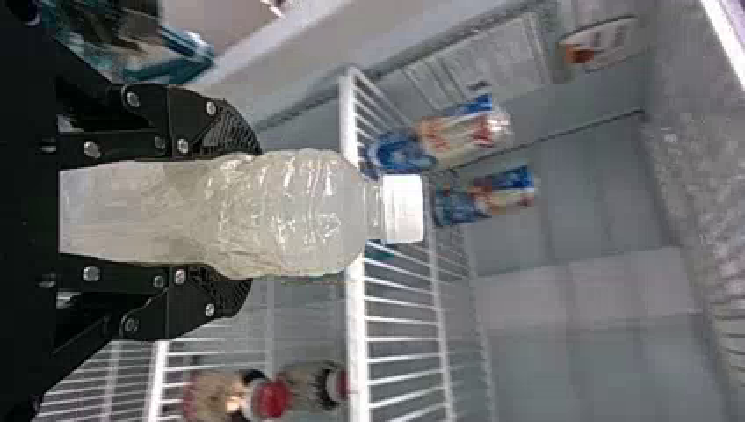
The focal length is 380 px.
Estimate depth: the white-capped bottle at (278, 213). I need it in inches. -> ~5.7 inches
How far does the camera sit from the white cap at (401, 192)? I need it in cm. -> ~16.1 centimeters
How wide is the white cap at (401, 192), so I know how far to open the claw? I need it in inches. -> ~0.6 inches
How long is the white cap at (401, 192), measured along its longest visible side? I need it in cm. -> ~2.8 centimeters
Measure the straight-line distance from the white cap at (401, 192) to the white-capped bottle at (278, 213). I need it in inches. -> ~2.0 inches
